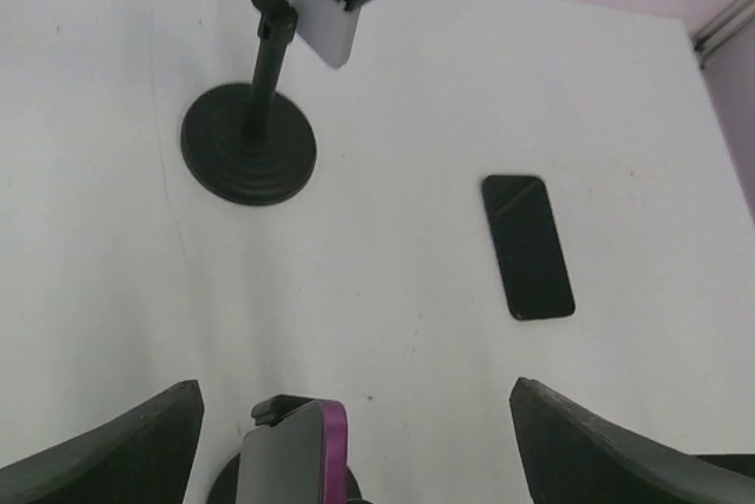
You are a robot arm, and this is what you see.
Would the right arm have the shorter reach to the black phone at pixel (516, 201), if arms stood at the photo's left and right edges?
yes
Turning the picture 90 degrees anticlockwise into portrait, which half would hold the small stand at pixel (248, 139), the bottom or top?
bottom
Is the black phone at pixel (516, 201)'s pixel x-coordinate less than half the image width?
no
